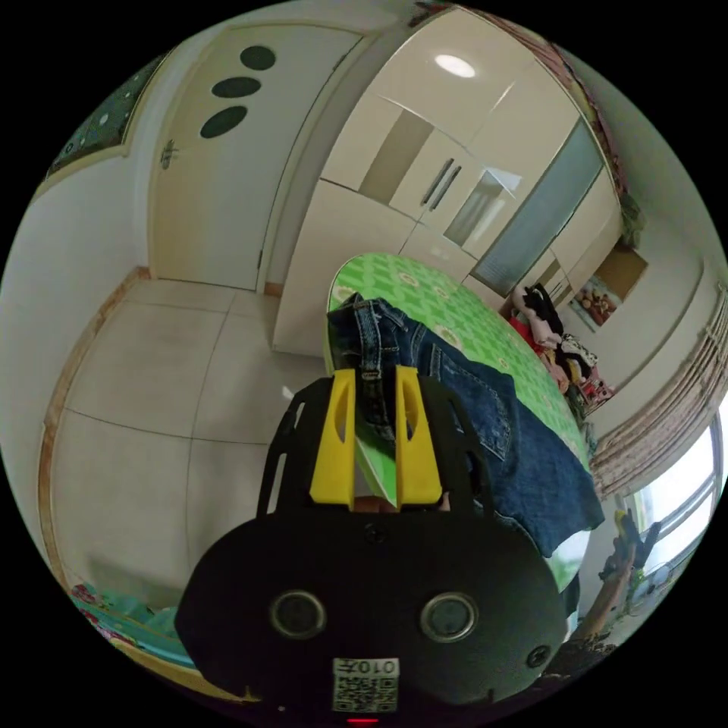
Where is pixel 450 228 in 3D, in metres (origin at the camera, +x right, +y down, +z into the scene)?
(0.466, -0.801, 0.979)

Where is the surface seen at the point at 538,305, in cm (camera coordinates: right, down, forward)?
(144.4, -55.9, 140.9)

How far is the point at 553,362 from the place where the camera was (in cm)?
187.6

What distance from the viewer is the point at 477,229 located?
1.006 m

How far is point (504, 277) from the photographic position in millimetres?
1387

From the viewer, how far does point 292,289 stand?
3.546ft

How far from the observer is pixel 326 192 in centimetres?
71.4

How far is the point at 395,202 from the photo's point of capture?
2.668 ft

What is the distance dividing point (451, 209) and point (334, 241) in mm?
646

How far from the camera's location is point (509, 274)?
137.1 cm

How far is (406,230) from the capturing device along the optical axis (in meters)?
0.951

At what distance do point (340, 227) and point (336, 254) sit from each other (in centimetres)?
14.9

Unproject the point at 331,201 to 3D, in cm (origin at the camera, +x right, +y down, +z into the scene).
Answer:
(-16.0, -74.9, 75.1)

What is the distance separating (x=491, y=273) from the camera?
1325 millimetres
